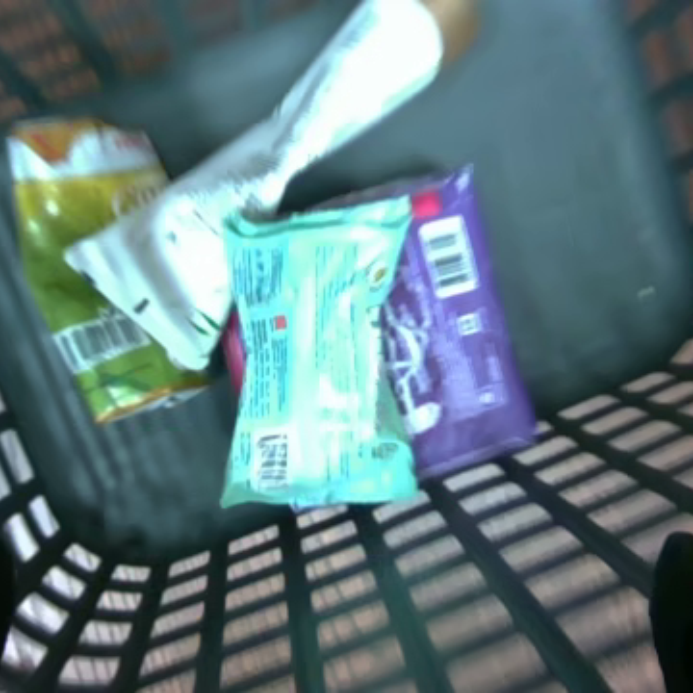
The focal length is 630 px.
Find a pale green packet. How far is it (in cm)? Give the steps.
Position in the image: (322, 453)
Endpoints: (313, 214), (319, 503)
Span in pixels = √((319 − 313)² + (503 − 214)²) = 289 px
Physical span ≈ 12.2 cm
Depth = focal length × physical span / span in pixels = 630 × 12.2 / 289 = 26.6 cm
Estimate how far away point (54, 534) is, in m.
0.30
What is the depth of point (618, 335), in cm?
33.9
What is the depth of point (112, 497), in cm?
32.6
